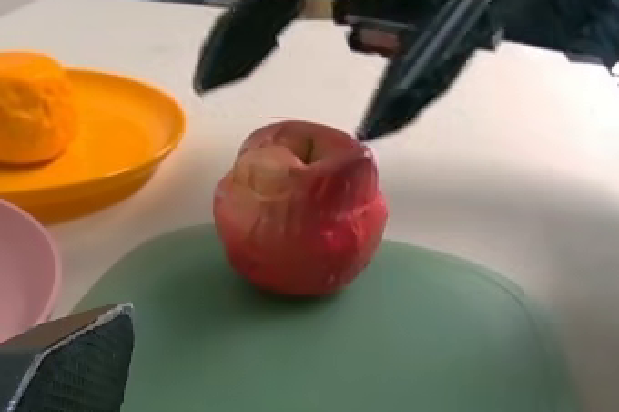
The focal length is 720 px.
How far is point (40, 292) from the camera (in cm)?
28.5
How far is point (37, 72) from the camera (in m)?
0.385
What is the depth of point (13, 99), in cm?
37.8
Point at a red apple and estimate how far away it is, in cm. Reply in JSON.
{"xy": [303, 210], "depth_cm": 29.2}
